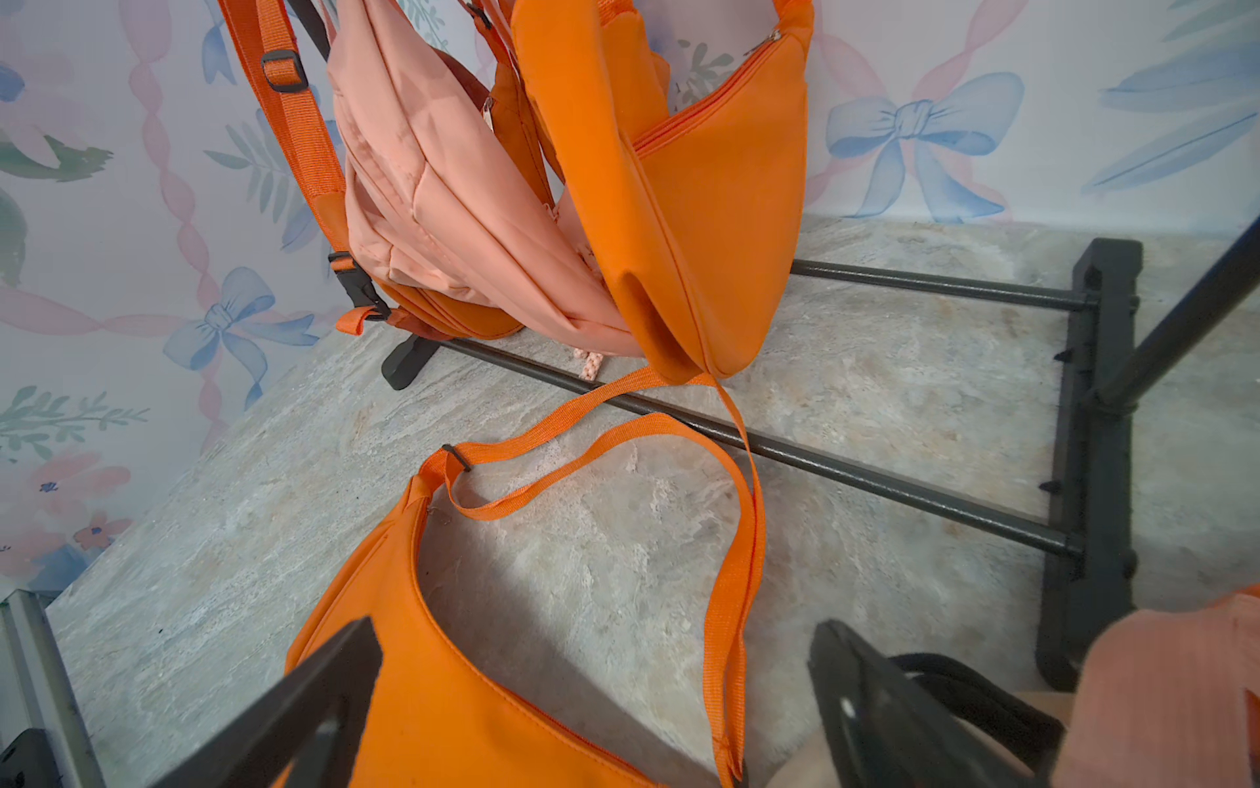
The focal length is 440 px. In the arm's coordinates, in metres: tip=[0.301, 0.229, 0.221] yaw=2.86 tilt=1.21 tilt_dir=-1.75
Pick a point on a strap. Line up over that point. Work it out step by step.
Strap: pixel (737, 581)
Going straight down, the gripper lands at: (705, 754)
Gap right in the picture ≈ 0.033 m
Gap up in the picture ≈ 0.073 m
Picture right, in the arm's axes = (cos(yaw), sin(yaw)) = (cos(2.86), sin(2.86)) = (-0.961, 0.278)
Picture up, in the arm's axes = (-sin(yaw), cos(yaw)) = (-0.278, -0.961)
Move = gap right × picture right + gap up × picture up = 0.033 × (-0.961, 0.278) + 0.073 × (-0.278, -0.961) = (-0.052, -0.061) m
Target = tip + move = (0.301, 0.229) + (-0.052, -0.061) = (0.249, 0.168) m
Length of the move = √((-0.052)² + (-0.061)²) = 0.080 m
Already lined up (within 0.02 m)? 0.080 ≥ 0.02, so no
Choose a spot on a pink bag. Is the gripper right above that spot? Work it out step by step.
Pink bag: pixel (453, 228)
Going straight down, the gripper lands at: (705, 754)
Gap right in the picture ≈ -0.082 m
Gap up in the picture ≈ 0.192 m
Picture right, in the arm's axes = (cos(yaw), sin(yaw)) = (cos(2.86), sin(2.86)) = (-0.961, 0.278)
Picture up, in the arm's axes = (-sin(yaw), cos(yaw)) = (-0.278, -0.961)
Move = gap right × picture right + gap up × picture up = -0.082 × (-0.961, 0.278) + 0.192 × (-0.278, -0.961) = (0.025, -0.207) m
Target = tip + move = (0.301, 0.229) + (0.025, -0.207) = (0.326, 0.022) m
Length of the move = √(0.025² + (-0.207)²) = 0.209 m
Lined up (within 0.02 m)? 0.209 ≥ 0.02, so no
